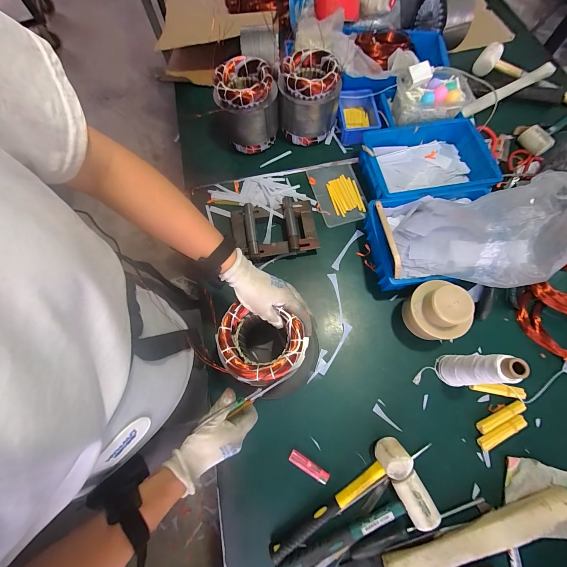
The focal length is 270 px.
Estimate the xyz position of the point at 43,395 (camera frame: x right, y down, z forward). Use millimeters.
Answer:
(-169, 79, 189)

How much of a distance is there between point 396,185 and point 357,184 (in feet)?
0.32

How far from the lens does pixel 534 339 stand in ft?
1.92

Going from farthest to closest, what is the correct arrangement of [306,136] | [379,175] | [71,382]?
[306,136]
[379,175]
[71,382]

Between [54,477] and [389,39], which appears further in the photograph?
[389,39]

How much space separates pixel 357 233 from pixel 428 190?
176 millimetres

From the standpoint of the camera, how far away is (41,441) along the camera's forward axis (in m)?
0.18

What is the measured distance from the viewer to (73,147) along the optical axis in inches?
10.05

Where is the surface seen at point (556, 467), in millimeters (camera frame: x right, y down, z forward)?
(499, 338, 491)

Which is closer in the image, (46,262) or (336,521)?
(46,262)

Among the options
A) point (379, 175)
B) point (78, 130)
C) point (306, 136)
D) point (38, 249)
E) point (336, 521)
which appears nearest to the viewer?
point (38, 249)

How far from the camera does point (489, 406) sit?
1.728 feet

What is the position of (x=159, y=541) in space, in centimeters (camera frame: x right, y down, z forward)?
(-51.1, 106.0, 110.1)

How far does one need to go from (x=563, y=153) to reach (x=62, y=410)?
961 millimetres

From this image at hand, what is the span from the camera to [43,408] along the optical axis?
0.614 feet

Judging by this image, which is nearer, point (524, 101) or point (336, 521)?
point (336, 521)

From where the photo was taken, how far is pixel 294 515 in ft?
1.55

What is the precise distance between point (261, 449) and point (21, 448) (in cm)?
42.6

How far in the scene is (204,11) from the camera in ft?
3.34

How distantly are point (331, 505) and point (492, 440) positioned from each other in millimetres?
322

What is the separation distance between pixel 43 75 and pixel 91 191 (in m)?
0.11

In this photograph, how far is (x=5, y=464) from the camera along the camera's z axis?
0.16 metres

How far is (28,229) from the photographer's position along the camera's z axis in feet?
0.61
